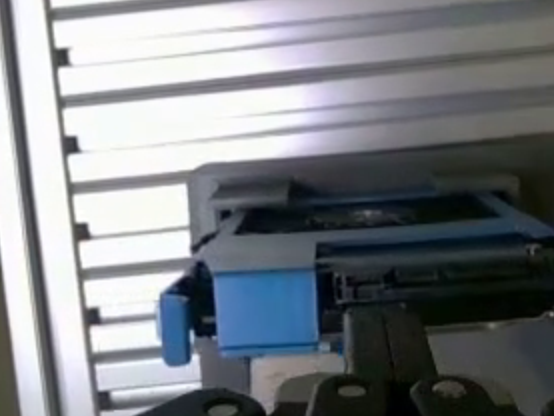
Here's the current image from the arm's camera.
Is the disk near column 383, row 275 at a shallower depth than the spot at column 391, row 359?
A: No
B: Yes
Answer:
A: No
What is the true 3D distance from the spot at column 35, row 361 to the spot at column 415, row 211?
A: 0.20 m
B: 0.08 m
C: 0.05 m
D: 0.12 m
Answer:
A: 0.20 m
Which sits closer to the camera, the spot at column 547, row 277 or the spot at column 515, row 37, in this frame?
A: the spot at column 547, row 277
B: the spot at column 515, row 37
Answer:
A: the spot at column 547, row 277
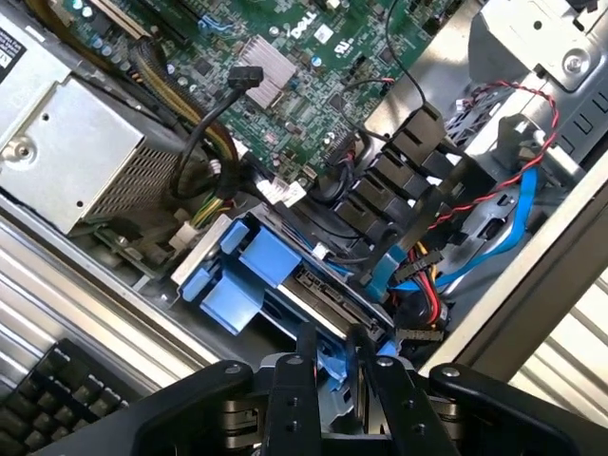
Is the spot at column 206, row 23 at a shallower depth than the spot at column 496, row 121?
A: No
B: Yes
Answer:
A: No
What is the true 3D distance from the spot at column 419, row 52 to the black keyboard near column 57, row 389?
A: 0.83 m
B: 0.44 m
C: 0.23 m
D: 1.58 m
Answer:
B: 0.44 m
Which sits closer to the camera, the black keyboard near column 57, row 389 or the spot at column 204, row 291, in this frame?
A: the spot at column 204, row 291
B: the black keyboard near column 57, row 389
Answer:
A: the spot at column 204, row 291
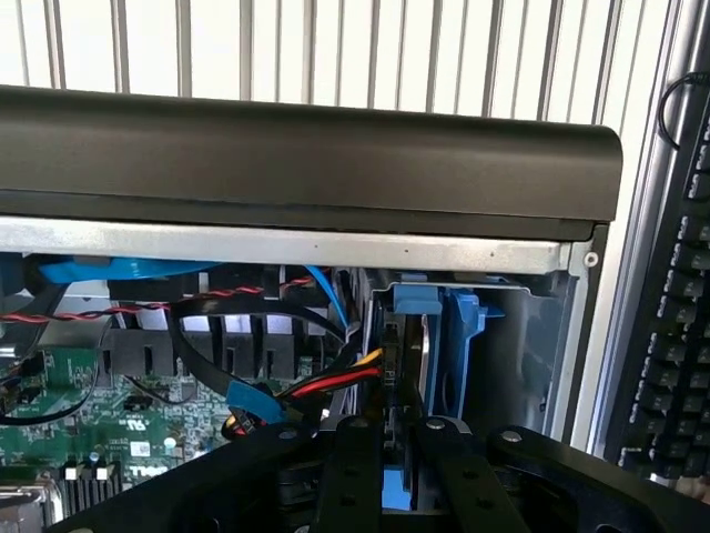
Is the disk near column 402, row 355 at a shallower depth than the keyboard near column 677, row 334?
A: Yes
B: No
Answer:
A: Yes
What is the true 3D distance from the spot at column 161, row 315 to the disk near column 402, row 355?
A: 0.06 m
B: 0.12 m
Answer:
B: 0.12 m
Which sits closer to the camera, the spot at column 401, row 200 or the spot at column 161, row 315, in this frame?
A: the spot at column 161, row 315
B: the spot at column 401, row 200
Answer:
B: the spot at column 401, row 200
